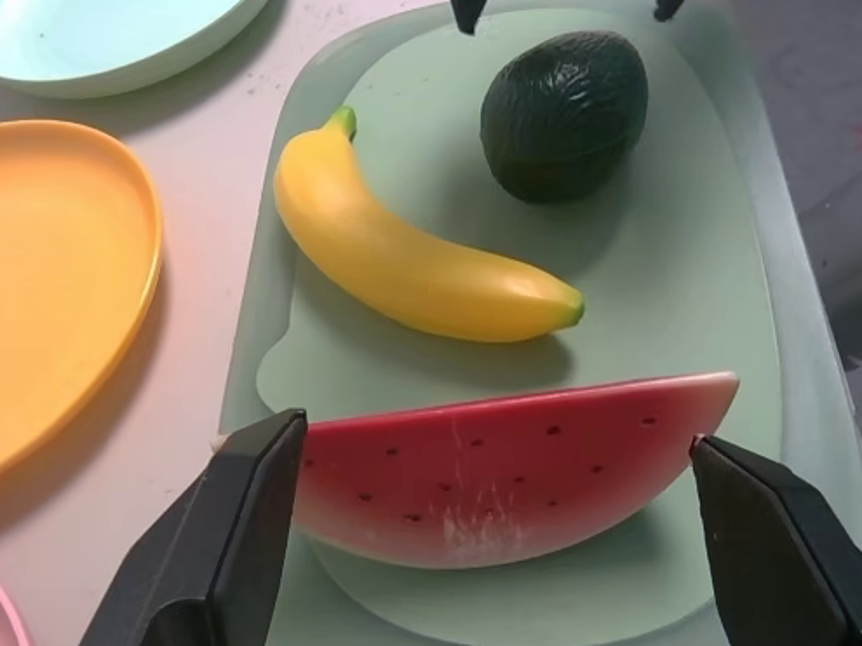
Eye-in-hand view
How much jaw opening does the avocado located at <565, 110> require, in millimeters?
Something like 56 millimeters.
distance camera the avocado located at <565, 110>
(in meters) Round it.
Estimated at 0.22 meters.
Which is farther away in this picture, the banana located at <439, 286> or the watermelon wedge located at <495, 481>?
My answer is the banana.
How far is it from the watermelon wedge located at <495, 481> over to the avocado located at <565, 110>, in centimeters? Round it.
I'd say 13 centimeters.
